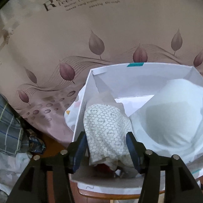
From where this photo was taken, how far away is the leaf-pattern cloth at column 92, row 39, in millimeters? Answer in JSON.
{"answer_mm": 265}
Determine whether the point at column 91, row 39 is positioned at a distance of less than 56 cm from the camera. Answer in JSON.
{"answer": true}
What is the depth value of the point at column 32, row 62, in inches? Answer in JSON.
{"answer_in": 10.9}
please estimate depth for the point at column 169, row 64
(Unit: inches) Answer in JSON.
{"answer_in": 7.1}
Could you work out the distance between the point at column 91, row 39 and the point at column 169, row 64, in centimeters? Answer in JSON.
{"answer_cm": 24.5}
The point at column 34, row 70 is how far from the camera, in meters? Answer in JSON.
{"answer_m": 0.303}
